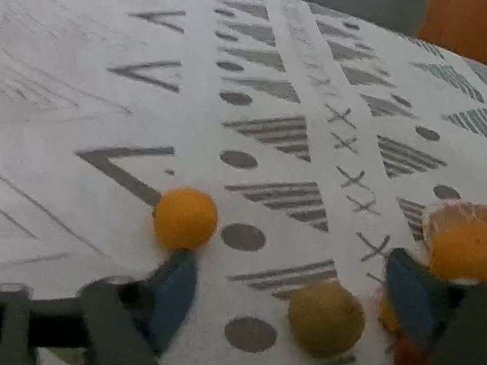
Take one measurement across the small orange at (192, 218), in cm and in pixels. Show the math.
Real size ~ 2.5 cm
Opposite edges: (153, 221), (218, 217)
Size in the image = sqrt((218 - 153)**2 + (221 - 217)**2) = 65 px
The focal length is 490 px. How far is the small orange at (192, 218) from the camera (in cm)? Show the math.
Distance = focal length * real size / size in the image = 490 * 2.5 / 65 = 18.8 cm
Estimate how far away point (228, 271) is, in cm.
18.4
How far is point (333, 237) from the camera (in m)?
0.220
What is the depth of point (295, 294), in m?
0.170
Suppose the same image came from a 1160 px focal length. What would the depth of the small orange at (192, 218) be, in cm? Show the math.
Distance = focal length * real size / size in the image = 1160 * 2.5 / 65 = 44.6 cm
